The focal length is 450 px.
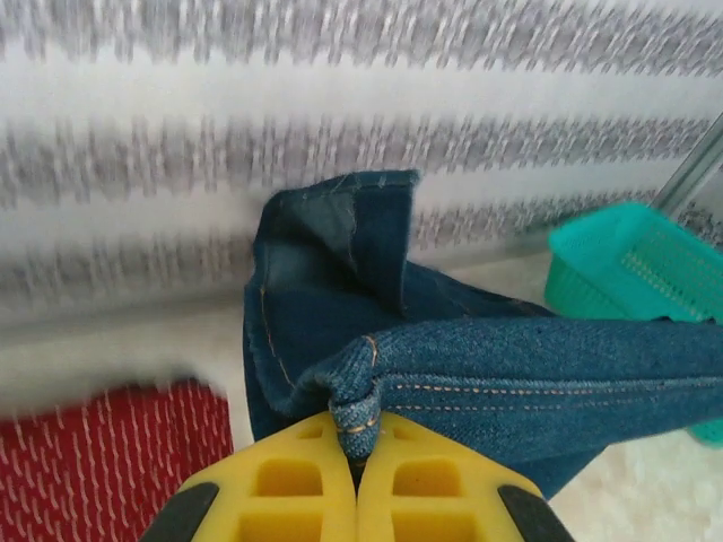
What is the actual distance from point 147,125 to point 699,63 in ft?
2.29

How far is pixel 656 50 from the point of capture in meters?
0.55

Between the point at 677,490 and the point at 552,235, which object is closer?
the point at 677,490

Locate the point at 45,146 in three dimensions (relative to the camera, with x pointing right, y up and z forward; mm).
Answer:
(-265, 111, 378)

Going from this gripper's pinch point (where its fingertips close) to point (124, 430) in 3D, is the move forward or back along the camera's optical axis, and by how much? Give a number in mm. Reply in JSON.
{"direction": "forward", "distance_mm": 265}

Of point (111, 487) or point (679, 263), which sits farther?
point (679, 263)

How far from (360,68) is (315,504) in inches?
17.34

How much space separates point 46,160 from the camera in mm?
386

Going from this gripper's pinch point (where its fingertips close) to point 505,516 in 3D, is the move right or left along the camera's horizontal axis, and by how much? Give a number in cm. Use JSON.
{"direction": "right", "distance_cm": 1.9}

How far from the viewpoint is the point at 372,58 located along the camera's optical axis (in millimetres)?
430

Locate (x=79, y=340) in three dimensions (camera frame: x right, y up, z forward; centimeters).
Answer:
(-31.6, -7.6, 50.8)

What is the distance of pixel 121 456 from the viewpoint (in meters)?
0.35

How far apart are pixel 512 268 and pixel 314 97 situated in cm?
44.6

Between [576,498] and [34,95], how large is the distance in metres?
0.64

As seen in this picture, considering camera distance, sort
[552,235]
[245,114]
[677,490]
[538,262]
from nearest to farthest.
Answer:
[245,114] < [677,490] < [552,235] < [538,262]

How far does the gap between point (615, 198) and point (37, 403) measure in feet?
2.85

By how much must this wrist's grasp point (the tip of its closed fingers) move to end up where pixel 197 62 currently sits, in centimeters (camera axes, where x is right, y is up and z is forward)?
(-13.5, 21.5, 28.2)

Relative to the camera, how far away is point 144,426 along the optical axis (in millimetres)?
364

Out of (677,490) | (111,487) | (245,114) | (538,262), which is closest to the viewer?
(111,487)

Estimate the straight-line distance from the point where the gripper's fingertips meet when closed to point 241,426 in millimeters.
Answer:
413

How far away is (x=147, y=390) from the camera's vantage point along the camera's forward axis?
40.5 cm

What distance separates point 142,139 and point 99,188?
6.6 centimetres

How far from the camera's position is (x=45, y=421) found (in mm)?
346

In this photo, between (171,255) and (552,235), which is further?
(552,235)

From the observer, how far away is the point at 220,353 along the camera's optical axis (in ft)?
1.73

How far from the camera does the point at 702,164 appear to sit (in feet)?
2.40

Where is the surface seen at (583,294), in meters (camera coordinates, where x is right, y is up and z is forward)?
(0.307, -0.026, 0.591)
